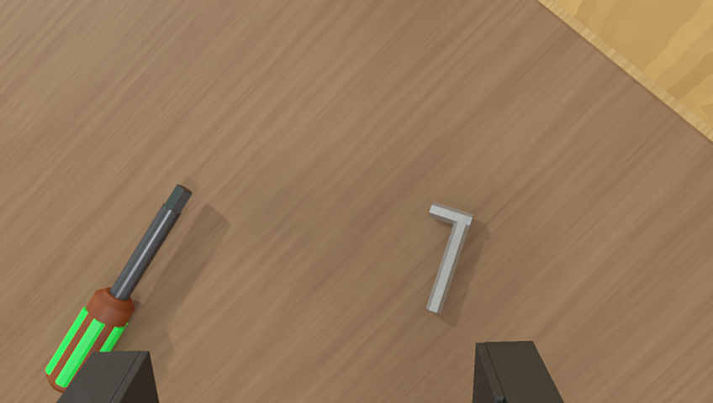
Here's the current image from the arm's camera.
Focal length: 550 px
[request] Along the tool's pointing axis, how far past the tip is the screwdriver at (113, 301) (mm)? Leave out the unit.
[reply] 104
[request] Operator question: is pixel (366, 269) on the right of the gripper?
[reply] yes
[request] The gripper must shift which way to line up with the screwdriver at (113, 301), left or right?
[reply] left
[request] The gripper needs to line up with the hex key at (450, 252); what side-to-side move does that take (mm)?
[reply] 44 right
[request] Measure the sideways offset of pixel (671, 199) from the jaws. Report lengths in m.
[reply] 0.122 right
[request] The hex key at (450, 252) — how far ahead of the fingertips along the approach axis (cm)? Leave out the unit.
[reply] 9.5
